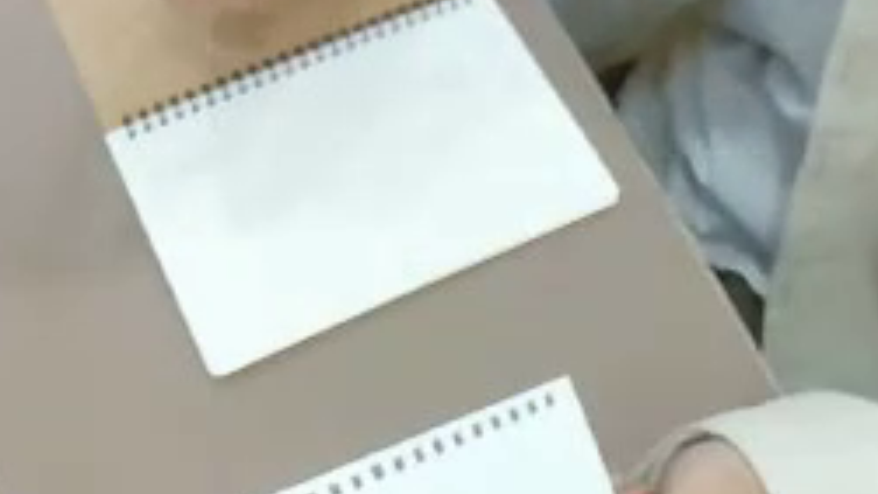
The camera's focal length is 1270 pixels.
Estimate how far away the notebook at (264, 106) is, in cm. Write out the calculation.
True size ≈ 20.6 cm
Edges: (121, 169), (496, 4)
Size in pixels = sqrt((496 - 121)^2 + (169 - 4)^2) = 410 px
Depth = focal length * true size / size in pixels = 1270 * 20.6 / 410 = 63.8 cm
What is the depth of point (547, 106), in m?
0.615
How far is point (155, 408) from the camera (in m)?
0.540
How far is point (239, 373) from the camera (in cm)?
55.0
